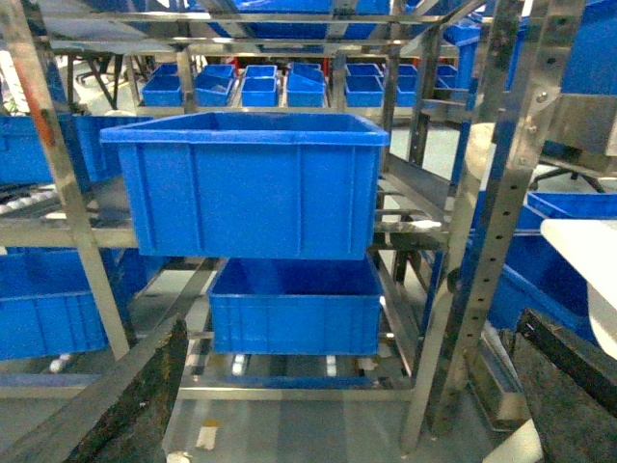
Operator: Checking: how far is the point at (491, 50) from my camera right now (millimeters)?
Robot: 545 millimeters
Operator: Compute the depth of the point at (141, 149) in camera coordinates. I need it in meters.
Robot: 0.472 meters
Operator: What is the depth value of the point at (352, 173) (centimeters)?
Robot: 47.7 centimeters
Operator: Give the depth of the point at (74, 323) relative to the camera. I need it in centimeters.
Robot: 93.3 centimeters
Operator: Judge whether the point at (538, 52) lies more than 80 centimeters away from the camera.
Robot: no
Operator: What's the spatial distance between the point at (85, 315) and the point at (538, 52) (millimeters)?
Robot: 1058 millimeters
